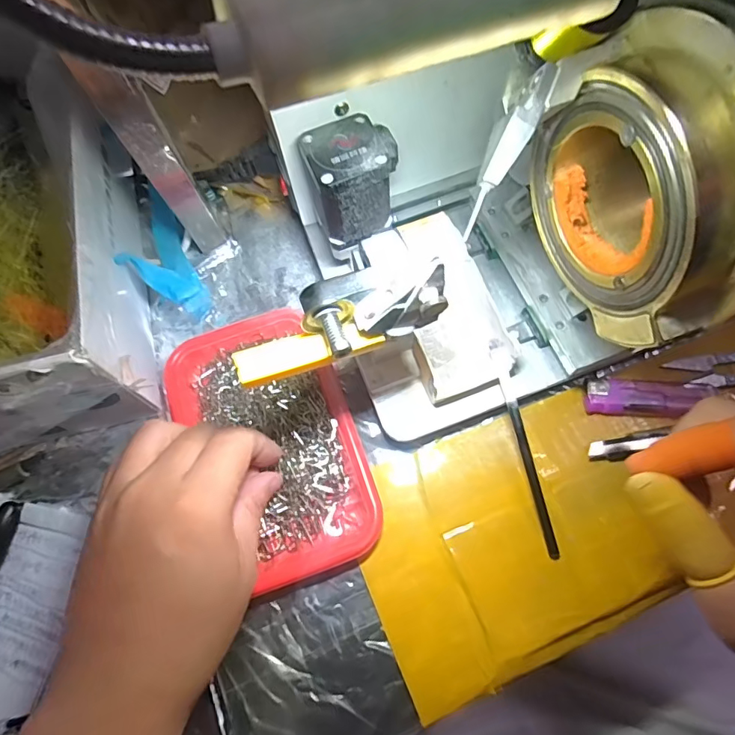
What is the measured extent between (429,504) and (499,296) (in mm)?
147

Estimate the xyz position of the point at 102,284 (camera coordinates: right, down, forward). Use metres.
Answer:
(-0.149, -0.047, 0.264)

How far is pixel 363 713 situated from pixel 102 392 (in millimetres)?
226

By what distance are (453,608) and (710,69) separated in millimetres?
266

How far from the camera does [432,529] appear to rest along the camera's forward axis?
28.4 centimetres

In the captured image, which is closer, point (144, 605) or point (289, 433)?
point (144, 605)

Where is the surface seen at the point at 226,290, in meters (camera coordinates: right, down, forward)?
(-0.107, -0.058, 0.357)

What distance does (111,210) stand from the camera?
1.017 feet

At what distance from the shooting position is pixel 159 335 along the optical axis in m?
0.347

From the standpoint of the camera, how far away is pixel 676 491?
7.39 inches

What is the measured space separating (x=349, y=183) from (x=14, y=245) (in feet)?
0.701

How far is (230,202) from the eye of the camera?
38.7 cm

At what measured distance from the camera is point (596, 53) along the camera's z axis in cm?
17.5

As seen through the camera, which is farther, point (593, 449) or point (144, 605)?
point (593, 449)

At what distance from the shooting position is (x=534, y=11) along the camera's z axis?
0.089 meters

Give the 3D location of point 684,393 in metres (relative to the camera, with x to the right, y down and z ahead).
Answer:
(0.200, 0.016, 0.297)

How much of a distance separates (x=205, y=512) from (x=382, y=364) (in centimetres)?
13.6

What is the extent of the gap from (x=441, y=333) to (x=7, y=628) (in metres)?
0.317

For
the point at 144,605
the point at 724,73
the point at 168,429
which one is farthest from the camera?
the point at 168,429

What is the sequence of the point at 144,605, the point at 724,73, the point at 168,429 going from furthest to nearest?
the point at 168,429
the point at 144,605
the point at 724,73

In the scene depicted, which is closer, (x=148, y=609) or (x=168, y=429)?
(x=148, y=609)

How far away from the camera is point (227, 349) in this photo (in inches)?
13.01

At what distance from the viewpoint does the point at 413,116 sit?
0.299 m
